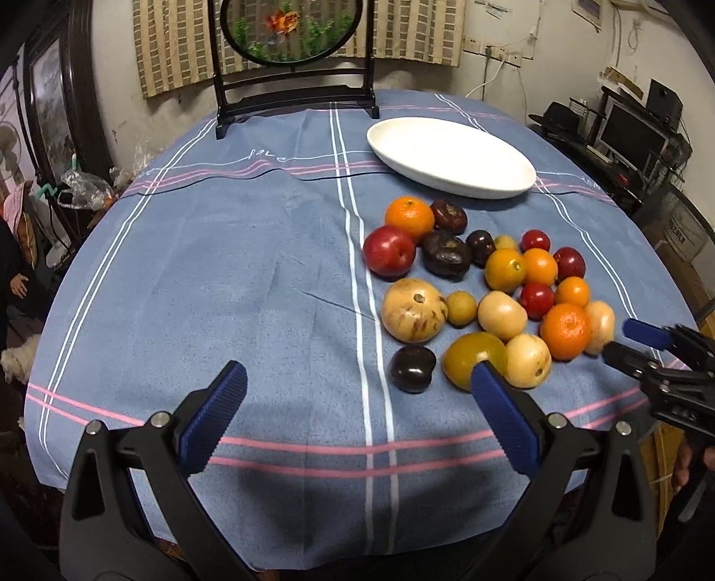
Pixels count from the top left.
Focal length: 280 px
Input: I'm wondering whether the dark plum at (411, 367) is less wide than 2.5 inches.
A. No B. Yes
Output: B
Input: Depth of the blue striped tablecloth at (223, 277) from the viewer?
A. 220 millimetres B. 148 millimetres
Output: A
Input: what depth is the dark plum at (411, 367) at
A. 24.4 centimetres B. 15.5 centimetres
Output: B
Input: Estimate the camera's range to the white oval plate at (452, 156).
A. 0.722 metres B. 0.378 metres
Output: B
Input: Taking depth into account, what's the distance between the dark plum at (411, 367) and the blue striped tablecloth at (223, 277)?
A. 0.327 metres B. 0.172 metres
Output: B
